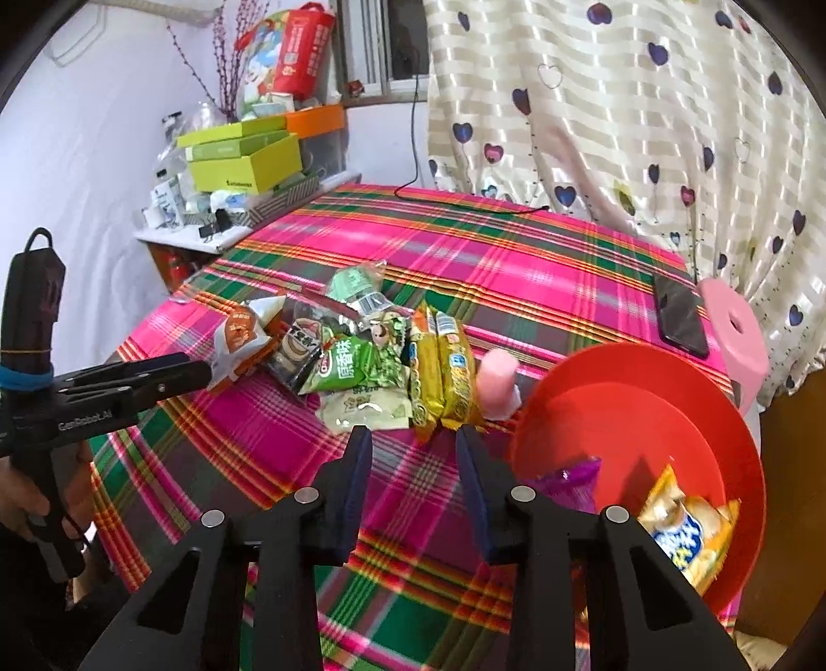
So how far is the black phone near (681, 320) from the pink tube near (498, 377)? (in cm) ~29.6 cm
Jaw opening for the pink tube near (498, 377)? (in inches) ~1.2 in
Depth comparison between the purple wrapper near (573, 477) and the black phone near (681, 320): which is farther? the black phone
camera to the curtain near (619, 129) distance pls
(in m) ~0.399 m
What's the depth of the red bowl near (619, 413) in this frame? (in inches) ~8.5 in
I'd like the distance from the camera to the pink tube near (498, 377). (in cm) ~21.6 cm
